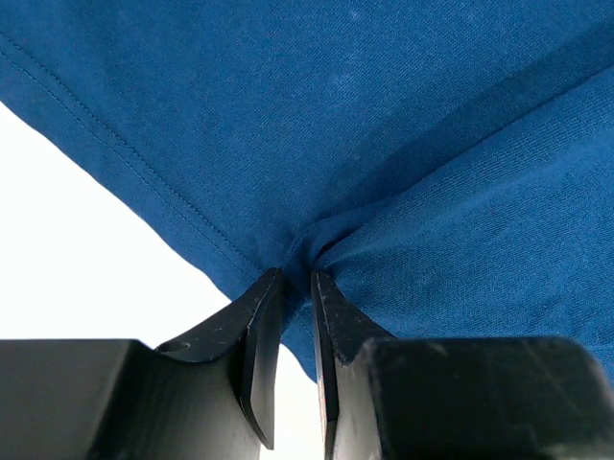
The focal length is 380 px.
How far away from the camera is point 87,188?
0.167 metres

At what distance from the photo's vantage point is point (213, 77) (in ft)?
0.409

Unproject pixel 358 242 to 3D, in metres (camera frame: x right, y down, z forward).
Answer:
(0.017, 0.003, 0.131)

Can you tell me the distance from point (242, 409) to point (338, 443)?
1.9 cm

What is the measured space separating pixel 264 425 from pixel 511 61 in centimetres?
11.7

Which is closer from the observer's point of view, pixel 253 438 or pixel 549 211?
pixel 253 438

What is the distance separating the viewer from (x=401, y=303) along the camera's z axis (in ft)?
0.464

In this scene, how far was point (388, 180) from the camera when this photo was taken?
125 millimetres

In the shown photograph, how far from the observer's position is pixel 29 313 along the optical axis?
0.758 ft

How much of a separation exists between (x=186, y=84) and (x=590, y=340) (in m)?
0.165

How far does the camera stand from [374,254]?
5.43 inches

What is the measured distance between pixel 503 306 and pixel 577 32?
8.6cm

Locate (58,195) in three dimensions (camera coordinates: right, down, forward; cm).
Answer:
(-11.8, -1.8, 17.4)

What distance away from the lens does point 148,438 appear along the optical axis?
0.039 meters

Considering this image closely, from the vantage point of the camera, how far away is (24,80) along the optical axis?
0.486 feet

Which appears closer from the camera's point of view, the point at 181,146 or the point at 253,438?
the point at 253,438

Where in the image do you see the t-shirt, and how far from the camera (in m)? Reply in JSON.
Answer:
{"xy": [383, 125], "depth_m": 0.117}

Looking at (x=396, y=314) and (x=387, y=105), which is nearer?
(x=387, y=105)
